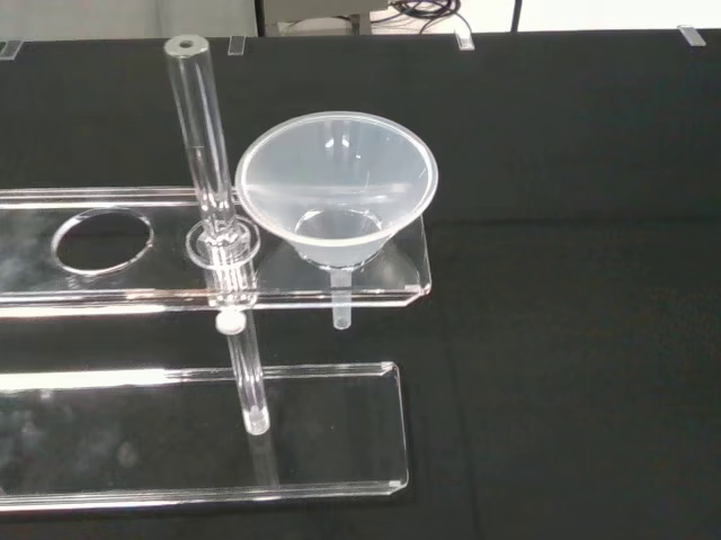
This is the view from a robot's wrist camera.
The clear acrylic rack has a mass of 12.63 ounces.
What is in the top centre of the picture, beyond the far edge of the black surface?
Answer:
It is a coil of dark cable.
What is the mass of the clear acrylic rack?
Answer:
The clear acrylic rack has a mass of 12.63 ounces.
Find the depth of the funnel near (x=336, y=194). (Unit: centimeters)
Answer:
35.0 centimetres
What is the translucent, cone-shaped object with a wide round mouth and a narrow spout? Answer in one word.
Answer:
Funnel
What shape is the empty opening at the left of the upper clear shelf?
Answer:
The empty opening is round.
